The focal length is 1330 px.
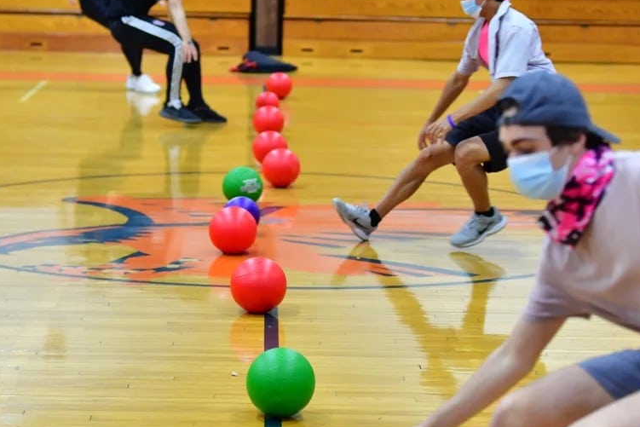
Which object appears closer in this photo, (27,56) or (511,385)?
(511,385)

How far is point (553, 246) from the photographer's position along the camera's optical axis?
3059 mm

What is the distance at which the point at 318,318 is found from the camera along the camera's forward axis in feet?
19.3

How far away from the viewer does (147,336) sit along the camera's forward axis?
552 cm

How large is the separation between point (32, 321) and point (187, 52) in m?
6.45

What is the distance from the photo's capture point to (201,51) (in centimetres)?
1961

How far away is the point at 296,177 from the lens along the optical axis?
9.12 metres

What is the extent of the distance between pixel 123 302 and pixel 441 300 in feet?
4.85

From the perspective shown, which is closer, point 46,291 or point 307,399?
point 307,399

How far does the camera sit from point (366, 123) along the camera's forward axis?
40.9 ft

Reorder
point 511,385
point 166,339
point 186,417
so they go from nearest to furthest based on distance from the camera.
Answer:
point 511,385
point 186,417
point 166,339

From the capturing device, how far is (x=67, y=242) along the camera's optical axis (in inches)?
287

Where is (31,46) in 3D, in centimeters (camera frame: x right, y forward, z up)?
(-416, 1908, 241)

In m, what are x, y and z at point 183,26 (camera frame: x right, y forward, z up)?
(-1.23, 11.95, 1.69)

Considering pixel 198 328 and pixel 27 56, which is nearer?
pixel 198 328

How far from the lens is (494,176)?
9.84 metres

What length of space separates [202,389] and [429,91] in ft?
35.3

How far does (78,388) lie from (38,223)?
3058mm

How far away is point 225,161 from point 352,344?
15.8 ft

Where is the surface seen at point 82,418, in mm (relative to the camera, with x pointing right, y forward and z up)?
(-809, 4522, -699)

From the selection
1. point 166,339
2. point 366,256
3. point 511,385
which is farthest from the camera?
point 366,256

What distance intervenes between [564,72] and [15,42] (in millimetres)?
7806

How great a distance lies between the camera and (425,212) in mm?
8416
